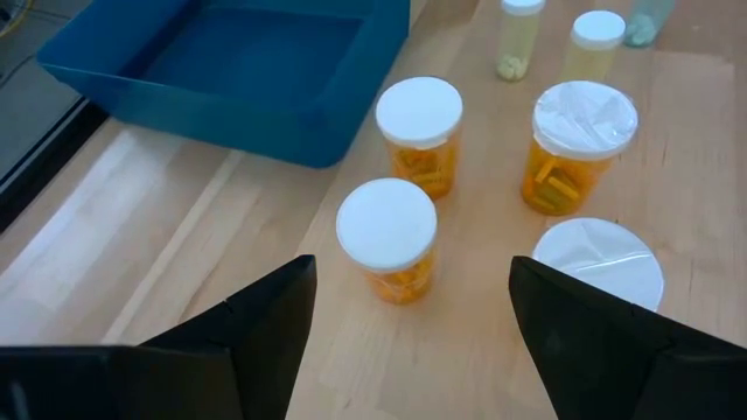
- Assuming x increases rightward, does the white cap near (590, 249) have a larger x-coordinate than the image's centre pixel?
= yes
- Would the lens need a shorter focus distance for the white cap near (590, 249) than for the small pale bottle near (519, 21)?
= yes
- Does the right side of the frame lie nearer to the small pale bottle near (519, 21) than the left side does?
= yes
